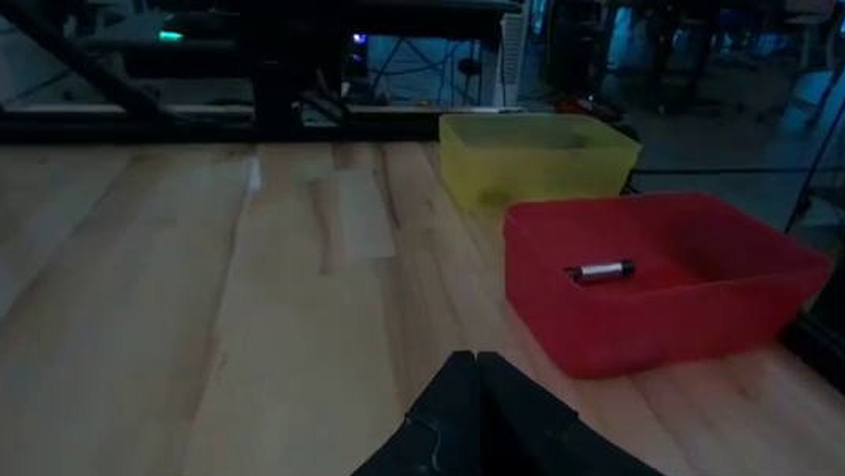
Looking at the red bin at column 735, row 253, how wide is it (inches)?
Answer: Just about 8 inches.
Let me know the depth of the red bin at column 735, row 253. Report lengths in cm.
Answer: About 38 centimetres from the camera.
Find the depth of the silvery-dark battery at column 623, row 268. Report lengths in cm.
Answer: I'd estimate 40 centimetres.
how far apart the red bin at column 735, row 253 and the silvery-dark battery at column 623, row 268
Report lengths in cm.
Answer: It comes to 8 centimetres.
